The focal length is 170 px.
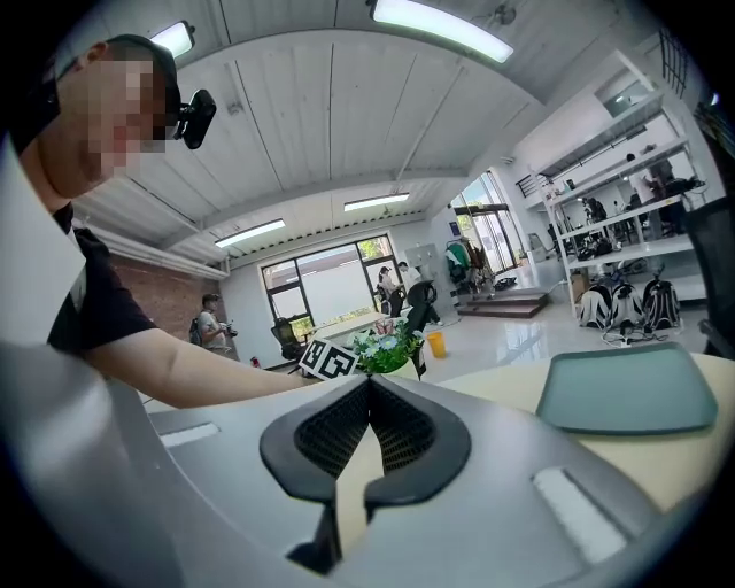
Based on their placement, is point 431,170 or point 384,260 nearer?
point 431,170

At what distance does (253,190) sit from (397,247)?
349.8cm

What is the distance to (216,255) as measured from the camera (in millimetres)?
3160

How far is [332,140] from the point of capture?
5.427 ft

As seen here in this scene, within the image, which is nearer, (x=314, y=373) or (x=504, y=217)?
(x=314, y=373)

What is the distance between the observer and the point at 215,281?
3489 millimetres

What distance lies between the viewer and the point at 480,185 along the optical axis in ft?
15.010

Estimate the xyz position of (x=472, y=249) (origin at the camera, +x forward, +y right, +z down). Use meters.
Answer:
(4.470, 2.929, -1.154)

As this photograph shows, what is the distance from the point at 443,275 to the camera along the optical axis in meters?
4.294

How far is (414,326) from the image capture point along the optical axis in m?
1.151

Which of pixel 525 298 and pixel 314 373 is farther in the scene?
pixel 525 298

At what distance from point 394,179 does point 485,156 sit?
1.791 m

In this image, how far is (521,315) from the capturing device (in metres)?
2.163

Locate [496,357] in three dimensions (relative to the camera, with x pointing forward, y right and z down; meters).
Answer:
(1.654, 1.449, 0.772)

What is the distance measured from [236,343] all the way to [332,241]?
142.98 inches

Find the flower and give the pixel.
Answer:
(384, 349)

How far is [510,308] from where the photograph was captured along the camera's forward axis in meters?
2.504

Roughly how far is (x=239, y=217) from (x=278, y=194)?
0.682m
